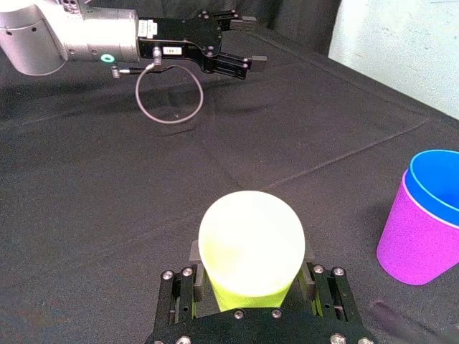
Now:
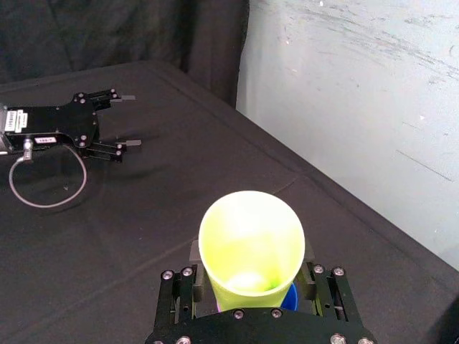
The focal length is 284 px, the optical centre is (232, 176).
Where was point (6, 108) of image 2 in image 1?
[138, 18]
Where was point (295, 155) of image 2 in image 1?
[416, 100]
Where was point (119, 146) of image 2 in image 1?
[245, 60]
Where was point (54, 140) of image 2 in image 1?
[180, 52]
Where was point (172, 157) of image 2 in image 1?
[279, 96]
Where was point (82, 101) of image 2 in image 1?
[206, 17]
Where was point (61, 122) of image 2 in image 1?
[188, 33]
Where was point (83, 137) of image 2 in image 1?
[210, 48]
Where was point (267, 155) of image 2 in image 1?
[383, 100]
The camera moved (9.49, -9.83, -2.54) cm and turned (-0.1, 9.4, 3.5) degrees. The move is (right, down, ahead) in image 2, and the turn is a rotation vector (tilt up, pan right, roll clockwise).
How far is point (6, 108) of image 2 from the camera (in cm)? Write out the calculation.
Match in image 1: (138, 18)
Lens distortion: small
Corrected for the turn = (138, 18) rotated by (0.1, -9.4, -3.5) degrees = (72, 13)
Shift in y = 13 - 108 = -95 px
Pixels from centre = 13 - 176 = -163 px
Depth = (focal length * move down - pixels from centre * move ahead) / shift = (284 * (-9.83) - (-163) * (-2.54)) / (-95) = (-2791.72 - 414.02) / (-95) = -3205.74 / (-95) = 33.7 cm
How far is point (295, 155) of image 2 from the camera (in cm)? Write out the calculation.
Match in image 1: (416, 100)
Lens distortion: small
Corrected for the turn = (416, 100) rotated by (0.1, -9.4, -3.5) degrees = (351, 97)
Shift in y = 97 - 155 = -58 px
Pixels from centre = 97 - 176 = -79 px
Depth = (focal length * move down - pixels from centre * move ahead) / shift = (284 * (-9.83) - (-79) * (-2.54)) / (-58) = (-2791.72 - 200.66) / (-58) = -2992.38 / (-58) = 51.6 cm
